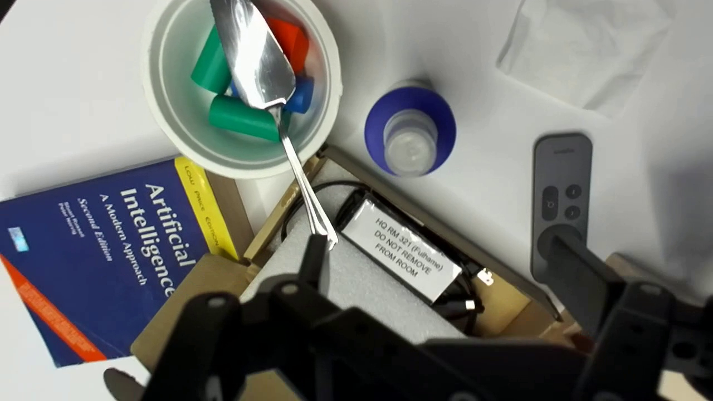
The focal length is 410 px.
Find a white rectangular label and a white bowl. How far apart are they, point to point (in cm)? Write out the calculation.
White rectangular label: at (394, 245), depth: about 35.5 cm
White bowl: at (231, 153), depth: about 33.4 cm
Offset in the image plane: about 15.6 cm
Depth offset = 35.5 - 33.4 = 2.1 cm
Straight-line distance = sqrt(offset in the image plane^2 + depth offset^2) = sqrt(15.6^2 + 2.1^2) = 15.7 cm
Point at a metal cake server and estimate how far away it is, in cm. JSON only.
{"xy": [260, 68], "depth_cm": 30.3}
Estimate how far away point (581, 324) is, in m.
0.135
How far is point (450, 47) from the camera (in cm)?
33.6
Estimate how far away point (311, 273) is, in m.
0.126
